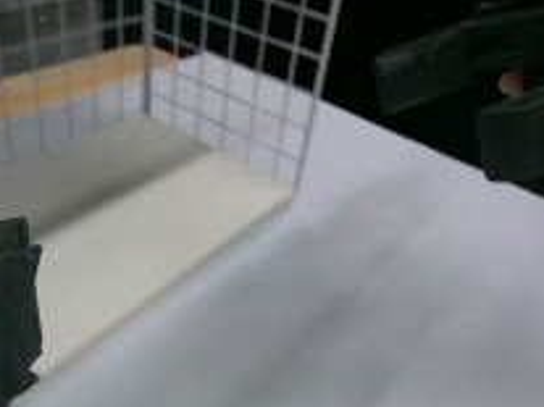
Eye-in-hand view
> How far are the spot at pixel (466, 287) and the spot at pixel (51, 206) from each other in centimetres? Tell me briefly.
Straight line: 27.9 cm.
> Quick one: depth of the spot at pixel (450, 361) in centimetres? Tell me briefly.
Maybe 33.0 cm.
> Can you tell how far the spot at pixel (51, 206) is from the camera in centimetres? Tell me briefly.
Estimated at 36.3 cm.
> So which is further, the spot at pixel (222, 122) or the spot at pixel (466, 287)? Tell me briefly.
The spot at pixel (222, 122).
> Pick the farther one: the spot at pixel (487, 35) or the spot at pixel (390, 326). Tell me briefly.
The spot at pixel (390, 326), it's more distant.
